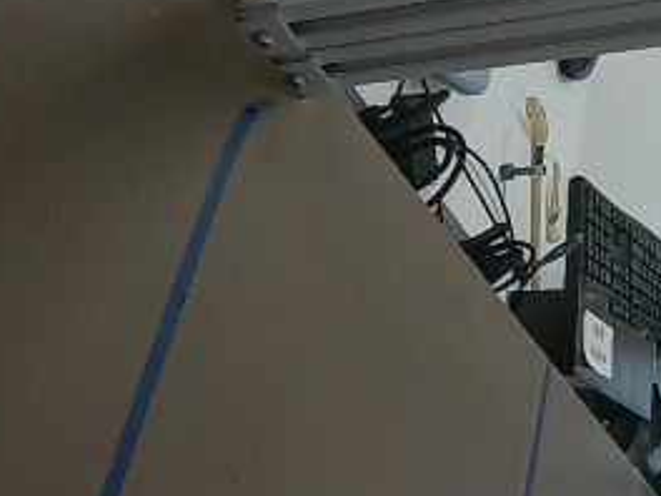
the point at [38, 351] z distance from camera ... 45cm
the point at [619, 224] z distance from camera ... 130cm
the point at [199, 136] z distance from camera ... 53cm
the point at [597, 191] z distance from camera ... 125cm
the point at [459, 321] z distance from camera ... 74cm
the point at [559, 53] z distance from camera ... 51cm
